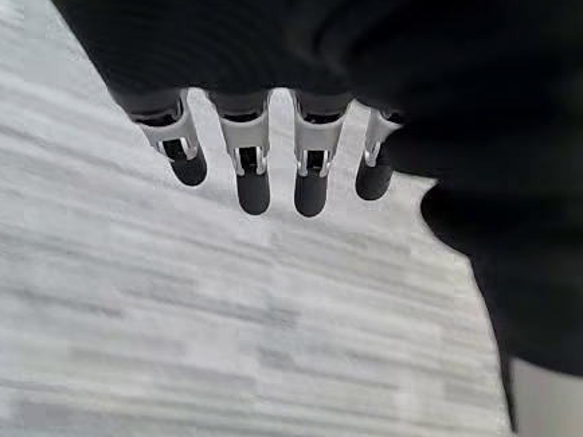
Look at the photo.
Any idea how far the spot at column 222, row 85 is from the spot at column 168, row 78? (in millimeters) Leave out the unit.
12
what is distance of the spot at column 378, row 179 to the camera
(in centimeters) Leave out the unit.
17.5
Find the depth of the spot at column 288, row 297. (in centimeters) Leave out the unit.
69.8
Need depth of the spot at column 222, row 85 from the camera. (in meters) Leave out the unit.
0.093
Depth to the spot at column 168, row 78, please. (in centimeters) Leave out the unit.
9.3
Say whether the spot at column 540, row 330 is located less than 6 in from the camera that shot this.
yes
